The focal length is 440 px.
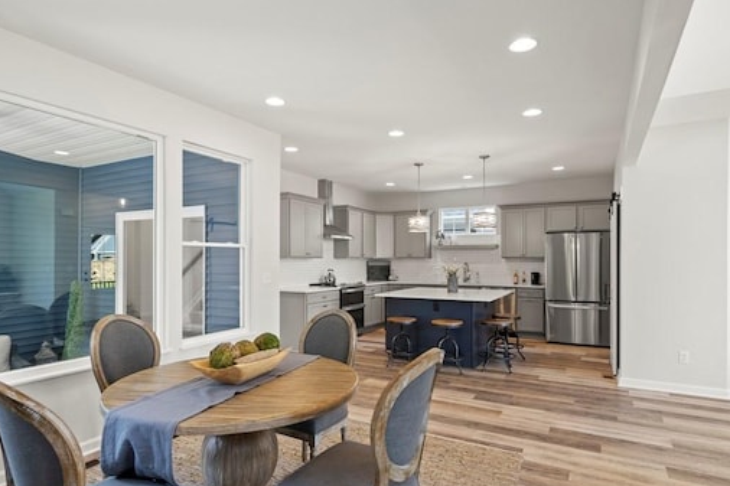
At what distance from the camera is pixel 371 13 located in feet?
7.96

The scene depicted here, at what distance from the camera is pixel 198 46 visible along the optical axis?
2810 millimetres

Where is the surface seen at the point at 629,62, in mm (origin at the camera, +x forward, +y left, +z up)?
(3008, -1799, 1221)

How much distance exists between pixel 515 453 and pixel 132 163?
363 cm

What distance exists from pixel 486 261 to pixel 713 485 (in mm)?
5823

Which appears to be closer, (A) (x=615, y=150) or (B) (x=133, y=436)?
(B) (x=133, y=436)

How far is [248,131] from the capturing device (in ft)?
14.3

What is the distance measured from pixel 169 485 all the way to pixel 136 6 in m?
2.36

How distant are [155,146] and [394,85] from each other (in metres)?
1.98

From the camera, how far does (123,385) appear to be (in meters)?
2.00

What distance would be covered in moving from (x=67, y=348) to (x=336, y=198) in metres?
5.50

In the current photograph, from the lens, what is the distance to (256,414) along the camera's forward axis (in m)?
1.61

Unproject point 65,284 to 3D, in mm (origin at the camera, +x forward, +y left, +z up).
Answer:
(3077, 2124, -300)

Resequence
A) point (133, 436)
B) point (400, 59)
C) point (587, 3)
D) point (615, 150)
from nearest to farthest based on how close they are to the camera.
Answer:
point (133, 436) < point (587, 3) < point (400, 59) < point (615, 150)

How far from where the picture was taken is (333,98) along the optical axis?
12.2 feet

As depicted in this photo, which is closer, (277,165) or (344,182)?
(277,165)

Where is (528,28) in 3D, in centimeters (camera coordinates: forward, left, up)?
(257, -95, 124)

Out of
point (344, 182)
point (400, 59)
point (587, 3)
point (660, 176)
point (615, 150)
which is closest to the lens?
point (587, 3)

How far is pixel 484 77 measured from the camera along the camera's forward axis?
10.8 feet

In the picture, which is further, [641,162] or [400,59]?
[641,162]

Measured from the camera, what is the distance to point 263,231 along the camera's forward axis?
4499mm

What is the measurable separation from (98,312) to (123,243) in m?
0.56

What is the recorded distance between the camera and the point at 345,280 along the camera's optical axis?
8269 millimetres
